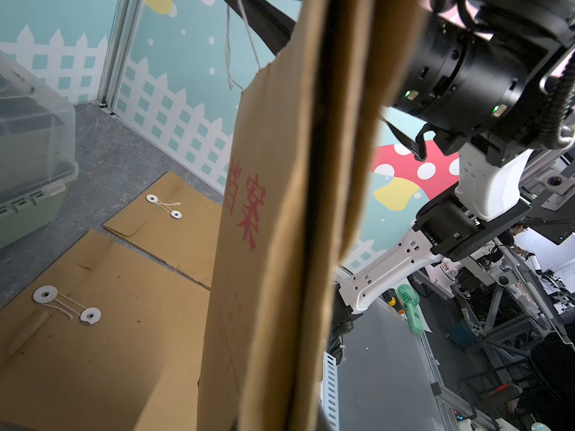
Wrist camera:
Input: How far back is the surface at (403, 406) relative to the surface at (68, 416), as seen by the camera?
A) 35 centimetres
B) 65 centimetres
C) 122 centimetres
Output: A
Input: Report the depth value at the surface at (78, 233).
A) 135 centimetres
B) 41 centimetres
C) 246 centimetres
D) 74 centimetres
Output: B
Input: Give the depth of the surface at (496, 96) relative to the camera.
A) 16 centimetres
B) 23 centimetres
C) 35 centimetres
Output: A
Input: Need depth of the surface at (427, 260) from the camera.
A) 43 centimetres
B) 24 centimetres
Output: A
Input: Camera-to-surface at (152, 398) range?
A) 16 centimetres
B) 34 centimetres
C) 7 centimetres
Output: B
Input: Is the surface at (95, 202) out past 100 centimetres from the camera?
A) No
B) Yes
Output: A
